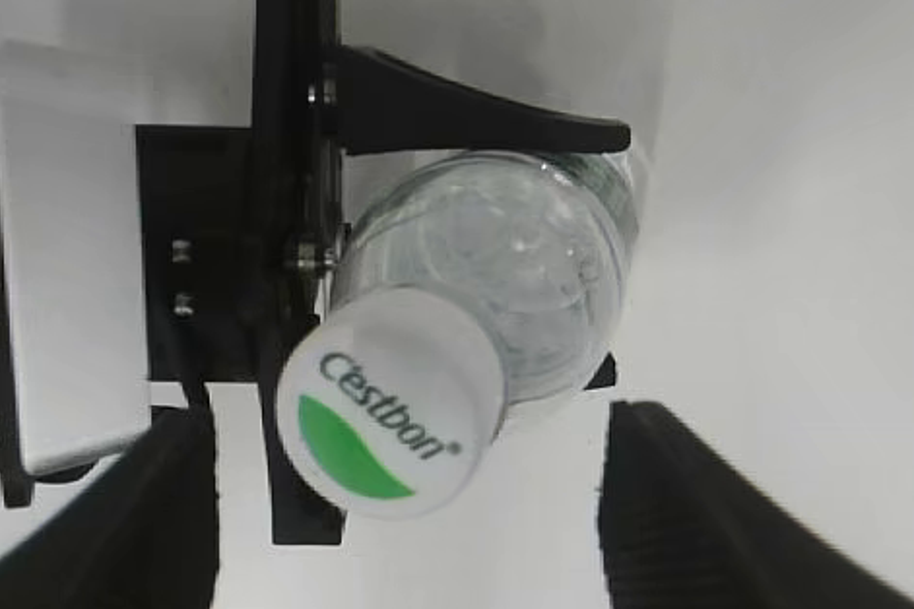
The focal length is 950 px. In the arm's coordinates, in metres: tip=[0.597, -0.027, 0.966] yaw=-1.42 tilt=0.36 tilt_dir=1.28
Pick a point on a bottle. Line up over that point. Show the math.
Bottle: at (482, 276)
Where the gripper would land: (425, 453)
Gap right in the image ≈ -0.004 m
Gap up in the image ≈ 0.011 m
Image right, in the arm's axes = (cos(yaw), sin(yaw)) = (cos(-1.42), sin(-1.42)) = (0.150, -0.989)
Image up, in the arm's axes = (-sin(yaw), cos(yaw)) = (0.989, 0.150)
Move = gap right · image right + gap up · image up = -0.004 · (0.150, -0.989) + 0.011 · (0.989, 0.150) = (0.010, 0.006) m
Goal = tip + move = (0.597, -0.027) + (0.010, 0.006) = (0.607, -0.021) m
Length of the move = √(0.010² + 0.006²) = 0.012 m
Already lined up (within 0.02 m)? 0.012 < 0.02, so yes
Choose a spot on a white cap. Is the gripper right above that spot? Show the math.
White cap: at (391, 396)
Where the gripper would land: (425, 453)
Gap right in the image ≈ -0.005 m
Gap up in the image ≈ 0.008 m
Image right, in the arm's axes = (cos(yaw), sin(yaw)) = (cos(-1.42), sin(-1.42)) = (0.150, -0.989)
Image up, in the arm's axes = (-sin(yaw), cos(yaw)) = (0.989, 0.150)
Move = gap right · image right + gap up · image up = -0.005 · (0.150, -0.989) + 0.008 · (0.989, 0.150) = (0.007, 0.006) m
Goal = tip + move = (0.597, -0.027) + (0.007, 0.006) = (0.604, -0.021) m
Length of the move = √(0.007² + 0.006²) = 0.009 m
Lined up (within 0.02 m)? 0.009 < 0.02, so yes
